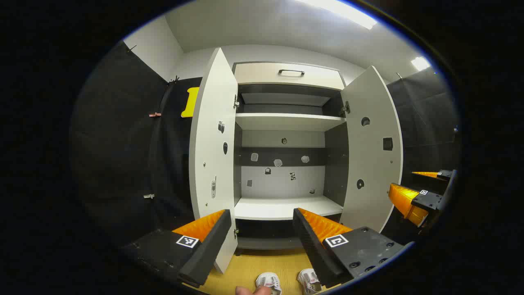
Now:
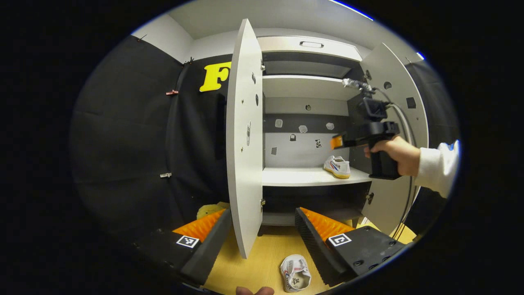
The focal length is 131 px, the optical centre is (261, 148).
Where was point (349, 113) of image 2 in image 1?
[326, 144]
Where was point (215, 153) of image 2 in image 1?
hidden
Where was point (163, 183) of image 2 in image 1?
[147, 204]
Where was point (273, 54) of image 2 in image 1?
[250, 86]
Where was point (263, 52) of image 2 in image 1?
[240, 84]
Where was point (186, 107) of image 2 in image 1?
[168, 131]
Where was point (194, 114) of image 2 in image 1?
[175, 139]
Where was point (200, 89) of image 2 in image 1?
[182, 114]
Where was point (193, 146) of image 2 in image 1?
[174, 171]
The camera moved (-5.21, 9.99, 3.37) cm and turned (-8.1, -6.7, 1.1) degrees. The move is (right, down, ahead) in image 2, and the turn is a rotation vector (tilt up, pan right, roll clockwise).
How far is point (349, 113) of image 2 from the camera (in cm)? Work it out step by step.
In image 1: (326, 144)
Lens distortion: too large to triangulate
Depth ~ 60.3 cm
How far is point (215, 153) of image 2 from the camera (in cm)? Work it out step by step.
In image 1: hidden, so can't triangulate
Depth ~ 87.1 cm
